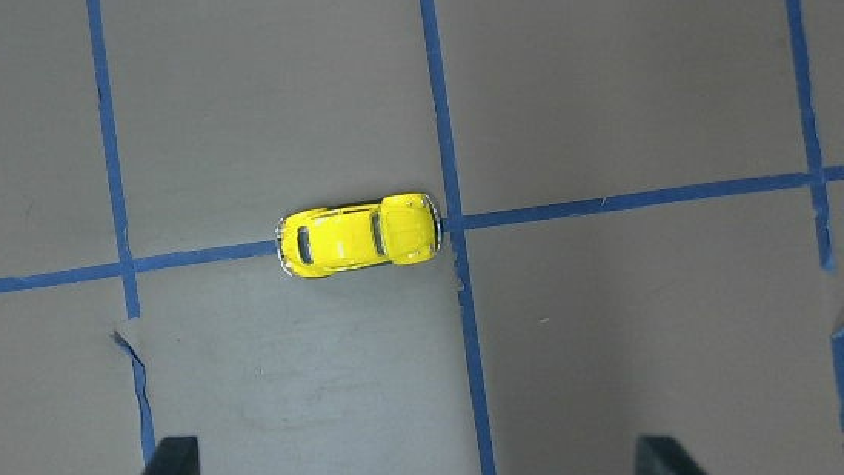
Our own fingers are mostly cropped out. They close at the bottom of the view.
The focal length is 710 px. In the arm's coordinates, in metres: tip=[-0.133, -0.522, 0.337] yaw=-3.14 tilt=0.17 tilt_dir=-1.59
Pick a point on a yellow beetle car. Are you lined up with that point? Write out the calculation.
Yellow beetle car: pixel (323, 242)
Going straight down, the gripper lands at: (378, 306)
Error right in the picture ≈ -0.036 m
Error up in the picture ≈ 0.046 m
Picture right, in the arm's axes = (cos(yaw), sin(yaw)) = (cos(-3.14), sin(-3.14)) = (-1.000, -0.002)
Picture up, in the arm's axes = (-sin(yaw), cos(yaw)) = (0.002, -1.000)
Move = error right × picture right + error up × picture up = -0.036 × (-1.000, -0.002) + 0.046 × (0.002, -1.000) = (0.036, -0.046) m
Target = tip + move = (-0.133, -0.522) + (0.036, -0.046) = (-0.097, -0.568) m
Length of the move = √(0.036² + (-0.046)²) = 0.058 m
Lined up (within 0.02 m)? 0.058 ≥ 0.02, so no
